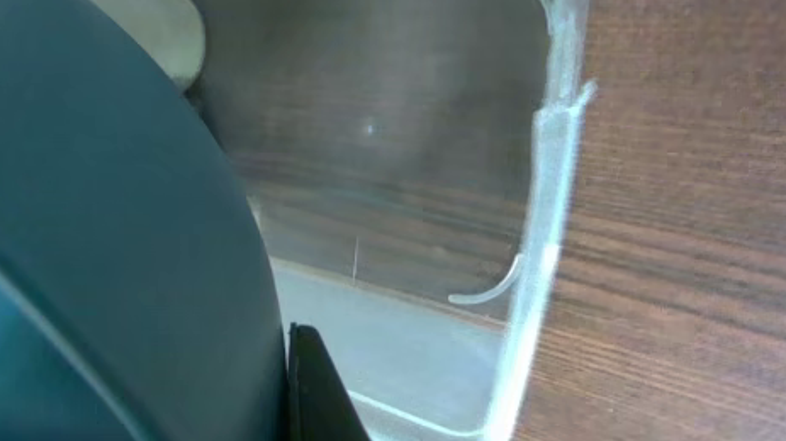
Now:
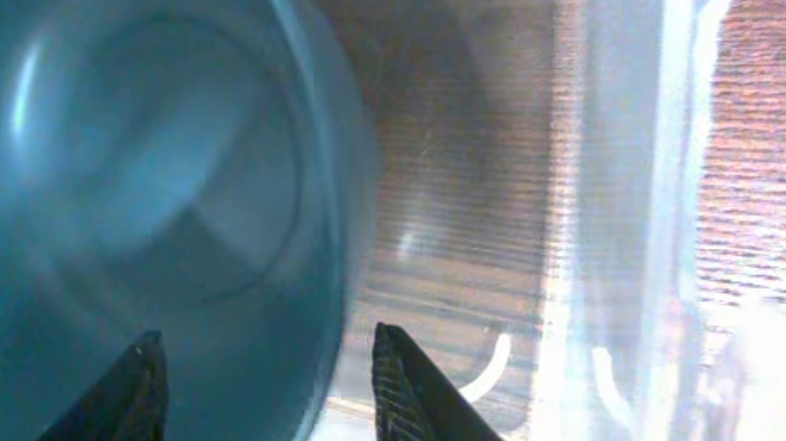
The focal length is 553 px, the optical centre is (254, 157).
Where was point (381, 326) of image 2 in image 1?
on the gripper
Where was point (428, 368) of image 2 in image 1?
on the gripper
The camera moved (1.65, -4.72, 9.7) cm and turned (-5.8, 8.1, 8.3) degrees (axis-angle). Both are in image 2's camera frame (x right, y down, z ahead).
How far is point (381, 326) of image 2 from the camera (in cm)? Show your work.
Match in image 1: it moves with the camera, so can't triangulate
Depth by eye ≈ 9.4 cm
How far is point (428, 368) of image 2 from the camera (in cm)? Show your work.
Match in image 1: it moves with the camera, so can't triangulate
Depth by eye ≈ 7.8 cm
